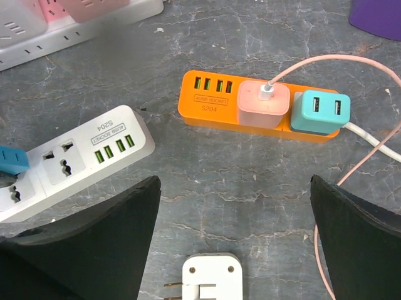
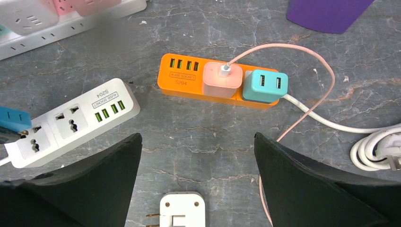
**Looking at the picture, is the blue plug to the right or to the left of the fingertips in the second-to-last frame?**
right

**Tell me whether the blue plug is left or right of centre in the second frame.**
left

